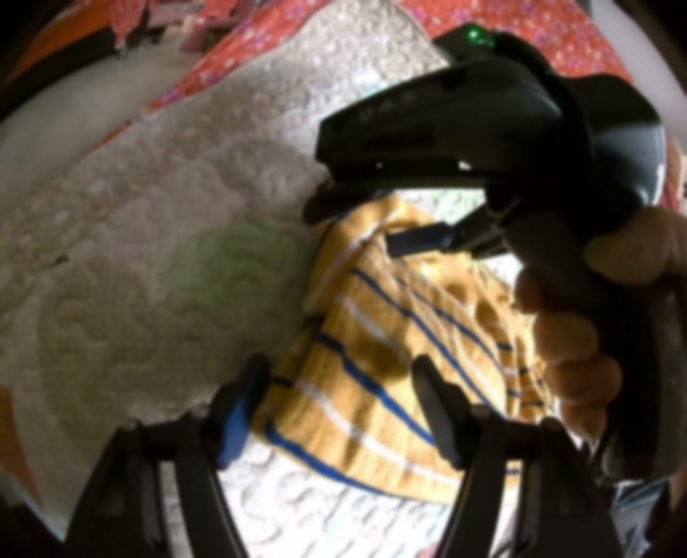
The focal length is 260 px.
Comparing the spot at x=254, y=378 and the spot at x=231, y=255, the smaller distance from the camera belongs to the spot at x=254, y=378.
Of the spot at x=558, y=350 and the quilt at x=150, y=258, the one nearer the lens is the spot at x=558, y=350.
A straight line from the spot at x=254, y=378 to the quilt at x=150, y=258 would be 8.6 cm long.
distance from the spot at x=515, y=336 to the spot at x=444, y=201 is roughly 18.4 cm
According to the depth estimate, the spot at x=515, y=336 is 24.6 cm from the camera.
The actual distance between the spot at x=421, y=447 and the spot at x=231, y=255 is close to 14.6 cm.
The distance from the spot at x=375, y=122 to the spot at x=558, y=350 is 10.0 cm.
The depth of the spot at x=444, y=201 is 30.0 cm.
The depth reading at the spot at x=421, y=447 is 11.1 cm.
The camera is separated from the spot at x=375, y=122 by 7.6 cm.
